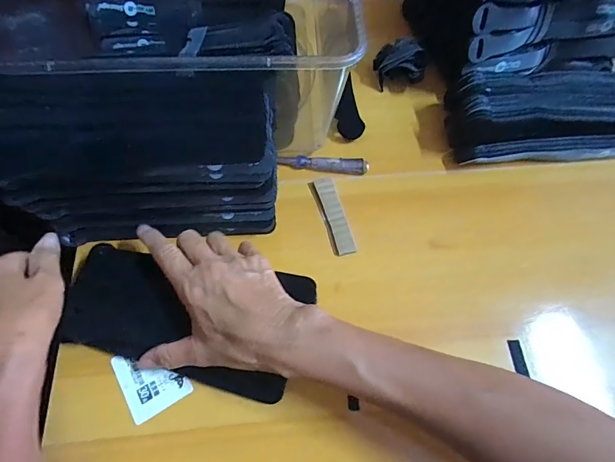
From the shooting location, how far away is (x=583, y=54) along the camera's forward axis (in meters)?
0.45

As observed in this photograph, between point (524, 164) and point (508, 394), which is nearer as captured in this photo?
point (508, 394)

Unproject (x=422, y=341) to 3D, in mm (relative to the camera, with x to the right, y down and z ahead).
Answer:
(103, 99, 346)

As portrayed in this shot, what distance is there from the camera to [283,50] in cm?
36.1

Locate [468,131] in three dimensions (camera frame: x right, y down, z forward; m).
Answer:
(0.166, -0.102, 0.398)

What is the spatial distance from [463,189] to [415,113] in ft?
0.37

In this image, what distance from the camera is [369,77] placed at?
1.548 ft

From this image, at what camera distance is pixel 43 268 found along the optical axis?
29.4 centimetres

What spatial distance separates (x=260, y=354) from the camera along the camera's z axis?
26.4cm

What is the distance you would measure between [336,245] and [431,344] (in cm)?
12.4

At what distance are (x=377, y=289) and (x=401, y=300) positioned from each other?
0.03 m

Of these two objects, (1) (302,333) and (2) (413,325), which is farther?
(2) (413,325)

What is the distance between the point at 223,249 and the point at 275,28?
0.761ft

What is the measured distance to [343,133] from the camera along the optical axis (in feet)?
1.41

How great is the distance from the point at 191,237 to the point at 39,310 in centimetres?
11.5

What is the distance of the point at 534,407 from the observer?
0.23 meters

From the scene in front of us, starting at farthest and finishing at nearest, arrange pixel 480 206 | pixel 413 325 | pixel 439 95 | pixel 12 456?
pixel 439 95, pixel 480 206, pixel 413 325, pixel 12 456

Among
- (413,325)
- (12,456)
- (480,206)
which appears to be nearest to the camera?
(12,456)

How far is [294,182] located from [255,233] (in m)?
0.07

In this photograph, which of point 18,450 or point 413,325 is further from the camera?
point 413,325

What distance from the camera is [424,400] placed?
0.787ft

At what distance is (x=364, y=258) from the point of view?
1.214 ft

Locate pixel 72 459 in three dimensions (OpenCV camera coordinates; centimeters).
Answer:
(-17.6, 17.0, 28.9)
